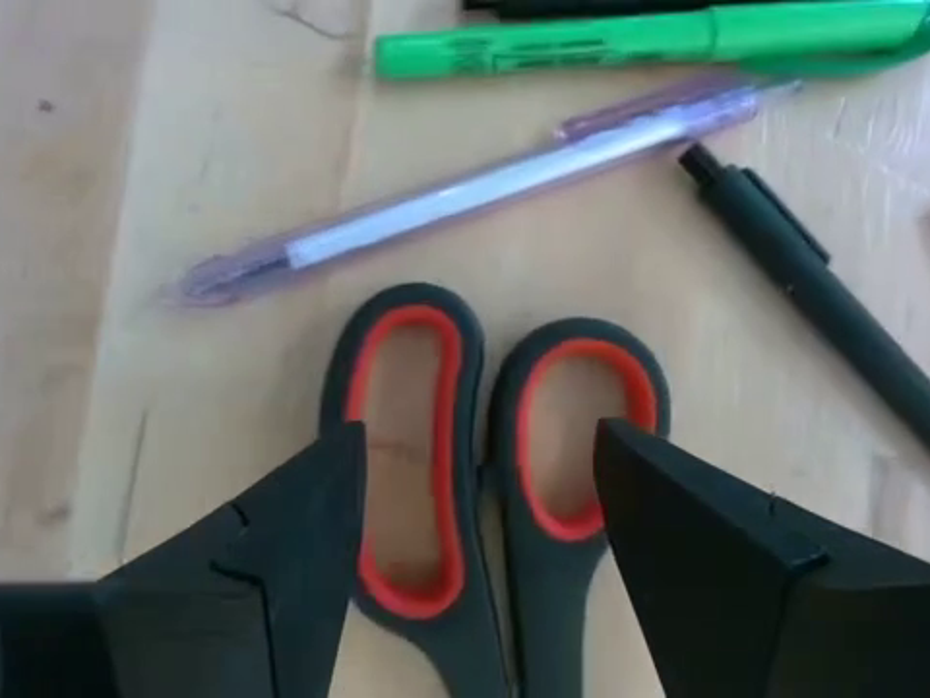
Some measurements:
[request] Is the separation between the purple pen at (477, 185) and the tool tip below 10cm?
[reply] yep
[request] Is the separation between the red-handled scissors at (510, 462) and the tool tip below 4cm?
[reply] yep
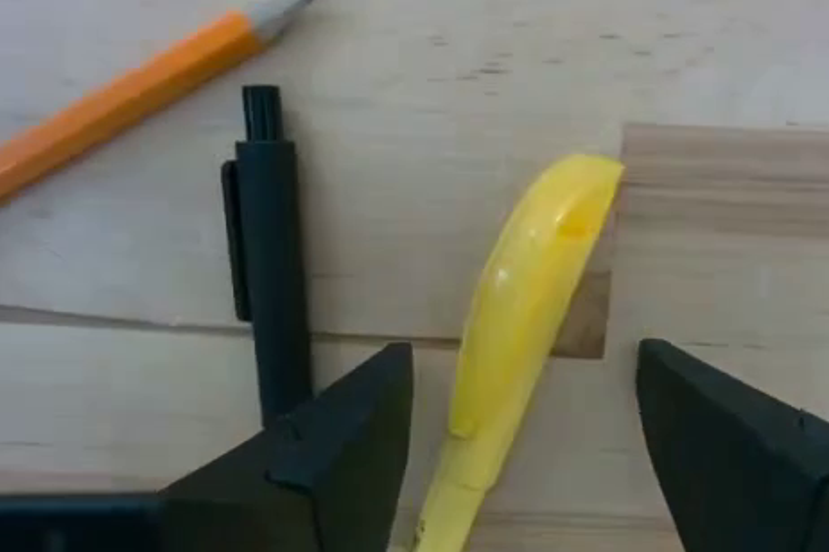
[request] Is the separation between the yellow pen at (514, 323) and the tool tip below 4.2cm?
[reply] yep
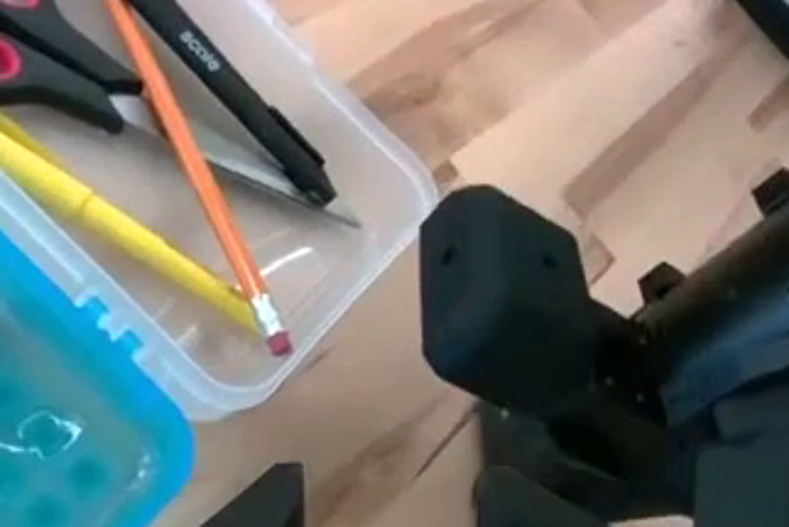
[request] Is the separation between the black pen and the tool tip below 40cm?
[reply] yep
